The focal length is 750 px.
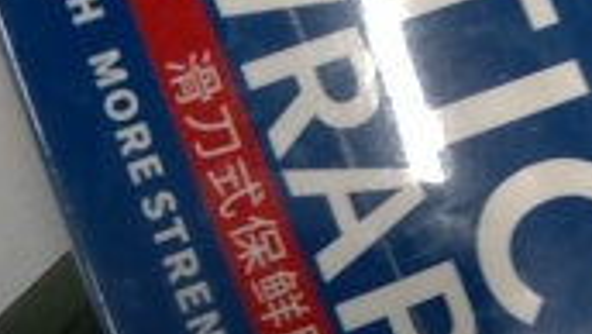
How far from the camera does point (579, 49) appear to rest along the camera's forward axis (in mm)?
60

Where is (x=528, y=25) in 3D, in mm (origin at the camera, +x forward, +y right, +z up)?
(60, 19, 11)

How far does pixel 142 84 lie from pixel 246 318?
1.9 centimetres

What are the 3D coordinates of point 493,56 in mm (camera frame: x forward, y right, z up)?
(59, 16, 9)

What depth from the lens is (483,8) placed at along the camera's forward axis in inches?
2.38

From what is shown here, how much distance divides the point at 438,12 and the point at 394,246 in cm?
1.9

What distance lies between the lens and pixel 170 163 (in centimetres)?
5.8

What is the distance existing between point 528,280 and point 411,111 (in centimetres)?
1.6

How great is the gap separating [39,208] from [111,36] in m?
0.058

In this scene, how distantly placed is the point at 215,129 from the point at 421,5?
0.063ft

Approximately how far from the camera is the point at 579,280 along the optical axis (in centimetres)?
5.5

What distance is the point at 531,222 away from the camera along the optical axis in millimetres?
56

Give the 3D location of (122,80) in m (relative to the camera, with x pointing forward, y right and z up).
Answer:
(0.060, -0.013, 0.006)

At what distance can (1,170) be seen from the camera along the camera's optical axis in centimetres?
11.2

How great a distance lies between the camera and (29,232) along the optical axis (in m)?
0.110

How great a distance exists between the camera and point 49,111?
0.059 m

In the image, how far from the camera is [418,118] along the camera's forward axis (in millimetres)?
58
